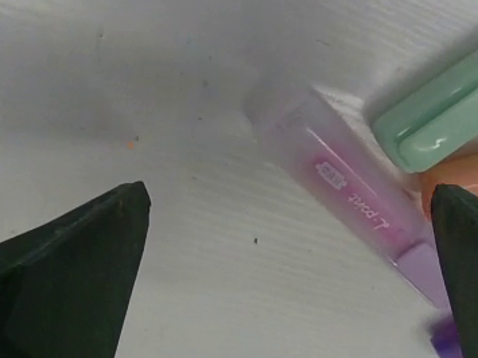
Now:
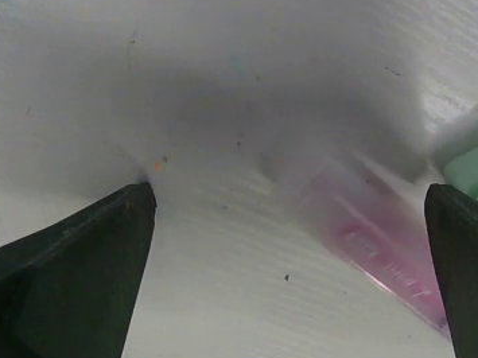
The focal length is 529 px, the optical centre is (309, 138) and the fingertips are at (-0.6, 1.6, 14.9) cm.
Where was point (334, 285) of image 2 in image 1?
[299, 244]
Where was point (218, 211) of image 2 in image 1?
[187, 183]
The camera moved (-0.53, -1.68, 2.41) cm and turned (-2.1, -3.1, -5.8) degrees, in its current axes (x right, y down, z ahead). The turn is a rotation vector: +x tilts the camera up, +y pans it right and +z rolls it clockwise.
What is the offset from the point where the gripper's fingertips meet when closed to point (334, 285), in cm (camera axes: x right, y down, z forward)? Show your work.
Match in image 1: (299, 244)
Lens distortion: small
Without the rotation = (299, 244) rotated by (2.1, 3.1, 5.8) degrees = (318, 224)
Disparity in y = 224 - 285 = -61 px
Pixels from centre = 224 - 138 = 86 px
Depth = (focal length × move down - pixels from centre × move ahead) / disparity = (529 × (-1.68) - 86 × 2.41) / (-61) = (-888.72 - 207.26) / (-61) = -1095.98 / (-61) = 18.0 cm
Right of the camera = (x - centre x) × depth / focal length = (334 - 309) × 18.0 / 529 = 0.9 cm
Down from the camera = (y - centre y) × depth / focal length = (285 - 138) × 18.0 / 529 = 5.0 cm
From the fingertips = (right, down, depth) - fingertips = (0.9, 5.0, 18.0) - (-0.6, 1.6, 14.9) = (1.5, 3.4, 3.1) cm
Would the fingertips close on that exact spot? no
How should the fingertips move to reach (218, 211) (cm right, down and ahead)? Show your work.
Match in image 1: (187, 183)
Lens distortion: small
Without the rotation = (187, 183) rotated by (2.1, 3.1, 5.8) degrees = (214, 152)
Disparity in y = 152 - 211 = -59 px
Pixels from centre = 152 - 138 = 14 px
Depth = (focal length × move down - pixels from centre × move ahead) / disparity = (529 × (-1.68) - 14 × 2.41) / (-59) = (-888.72 - 33.74) / (-59) = -922.46 / (-59) = 15.6 cm
Right of the camera = (x - centre x) × depth / focal length = (218 - 309) × 15.6 / 529 = -2.7 cm
Down from the camera = (y - centre y) × depth / focal length = (211 - 138) × 15.6 / 529 = 2.2 cm
From the fingertips = (right, down, depth) - fingertips = (-2.7, 2.2, 15.6) - (-0.6, 1.6, 14.9) = (-2.1, 0.6, 0.7) cm
Would the fingertips close on that exact spot? maybe
